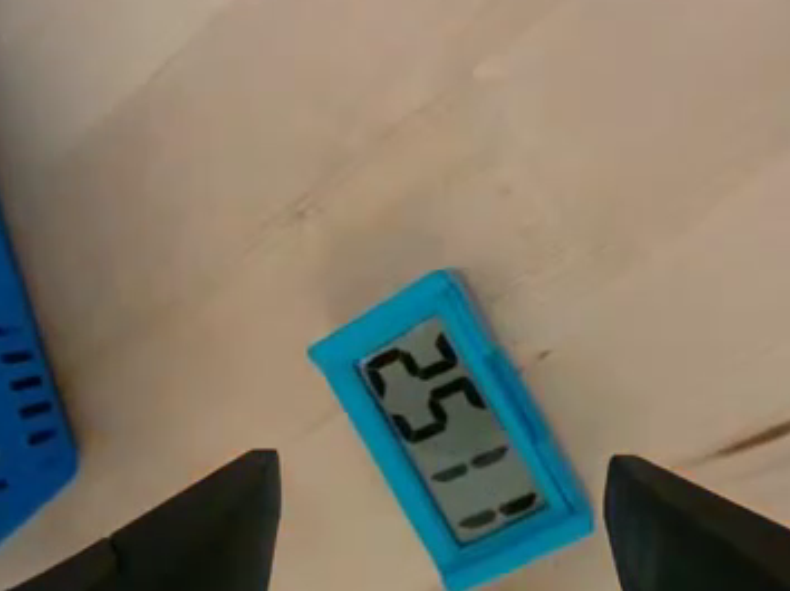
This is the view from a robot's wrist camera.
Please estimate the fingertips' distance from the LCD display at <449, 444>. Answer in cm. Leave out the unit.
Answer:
4.5
